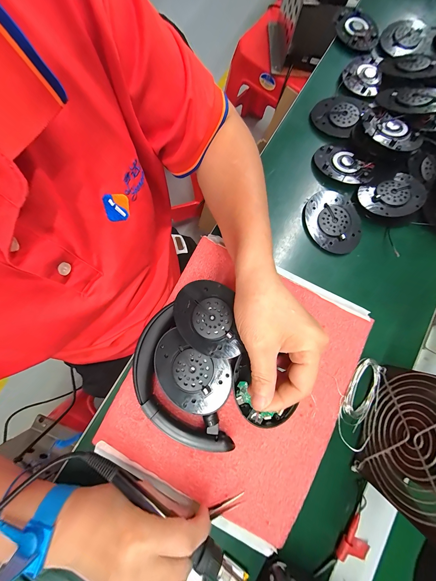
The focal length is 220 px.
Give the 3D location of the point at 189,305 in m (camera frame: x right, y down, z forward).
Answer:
(-0.030, 0.016, 0.229)

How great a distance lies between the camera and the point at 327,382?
0.253m

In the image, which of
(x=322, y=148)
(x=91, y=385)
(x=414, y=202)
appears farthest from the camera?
(x=91, y=385)

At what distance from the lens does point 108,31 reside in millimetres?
141

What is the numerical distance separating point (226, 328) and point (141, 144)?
19.5 centimetres

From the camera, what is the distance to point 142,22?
0.524ft

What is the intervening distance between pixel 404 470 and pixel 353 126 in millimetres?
396

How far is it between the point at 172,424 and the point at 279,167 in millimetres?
343

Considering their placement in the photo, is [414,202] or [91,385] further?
[91,385]

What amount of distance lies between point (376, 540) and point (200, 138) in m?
0.460

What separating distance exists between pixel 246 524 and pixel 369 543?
134 mm

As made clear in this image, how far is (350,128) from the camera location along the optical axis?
0.994 ft

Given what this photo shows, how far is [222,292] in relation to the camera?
0.760 ft

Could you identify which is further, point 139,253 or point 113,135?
point 139,253

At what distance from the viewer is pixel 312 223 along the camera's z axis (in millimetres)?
288

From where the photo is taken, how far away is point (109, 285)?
0.258m

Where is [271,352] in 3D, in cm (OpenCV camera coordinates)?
(4.0, 4.7, 16.7)

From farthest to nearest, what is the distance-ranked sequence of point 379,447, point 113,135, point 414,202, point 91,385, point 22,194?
point 91,385
point 414,202
point 379,447
point 113,135
point 22,194

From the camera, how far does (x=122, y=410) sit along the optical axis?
9.50 inches

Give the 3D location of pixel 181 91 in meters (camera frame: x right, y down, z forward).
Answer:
(-0.032, -0.174, 0.193)

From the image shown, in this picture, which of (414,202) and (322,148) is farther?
(322,148)

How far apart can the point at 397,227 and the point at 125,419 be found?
1.349 feet

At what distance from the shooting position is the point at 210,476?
0.765 feet
